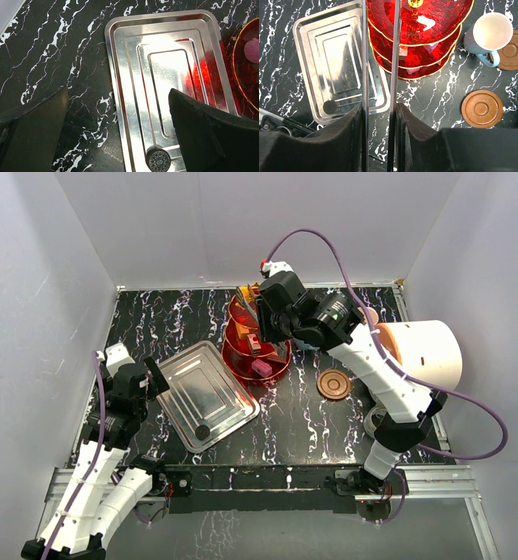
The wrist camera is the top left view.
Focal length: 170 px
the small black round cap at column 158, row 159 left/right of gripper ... right
